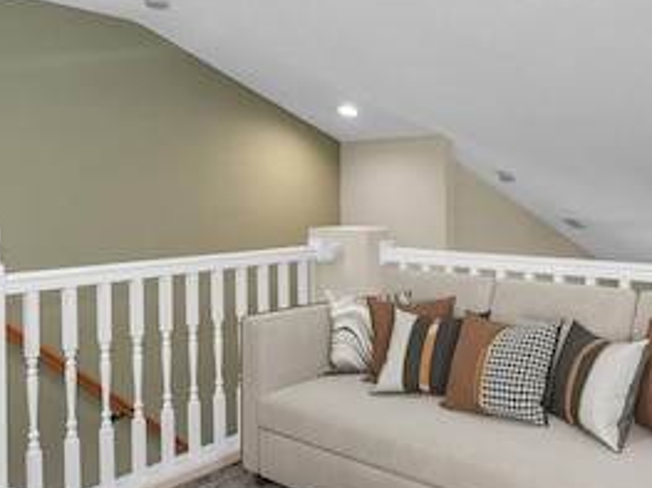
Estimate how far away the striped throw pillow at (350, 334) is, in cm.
305.9
